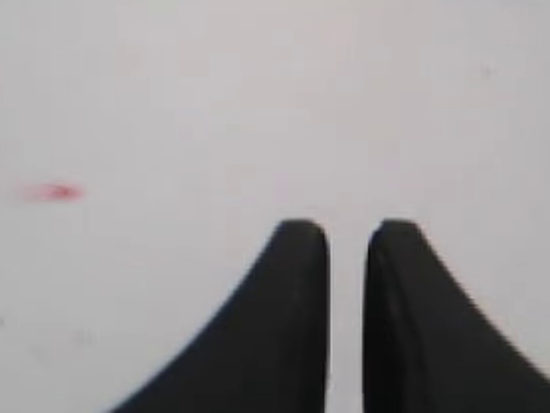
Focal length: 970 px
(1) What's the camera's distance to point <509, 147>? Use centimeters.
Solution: About 51 centimeters
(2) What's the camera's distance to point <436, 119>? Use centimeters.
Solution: About 54 centimeters
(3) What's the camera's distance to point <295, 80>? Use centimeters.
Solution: About 57 centimeters
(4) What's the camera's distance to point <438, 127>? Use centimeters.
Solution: About 53 centimeters
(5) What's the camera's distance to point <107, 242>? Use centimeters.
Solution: About 45 centimeters
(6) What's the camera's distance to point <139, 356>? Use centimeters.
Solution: About 40 centimeters
